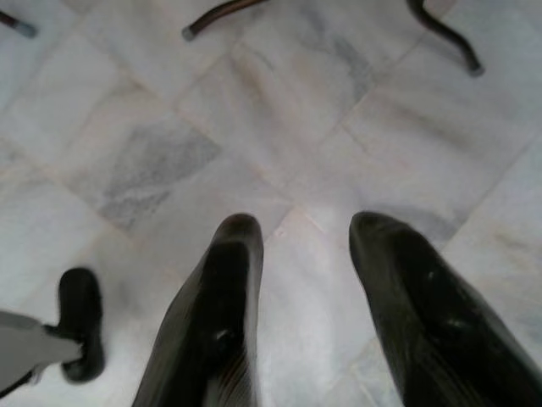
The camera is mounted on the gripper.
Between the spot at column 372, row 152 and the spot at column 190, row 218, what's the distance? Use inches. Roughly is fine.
15 inches
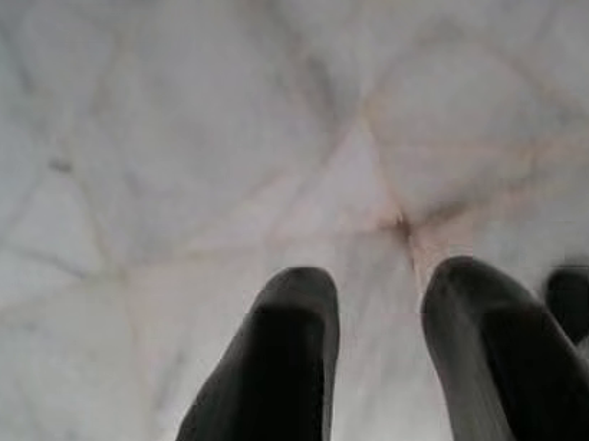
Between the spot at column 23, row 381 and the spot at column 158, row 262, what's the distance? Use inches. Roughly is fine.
11 inches
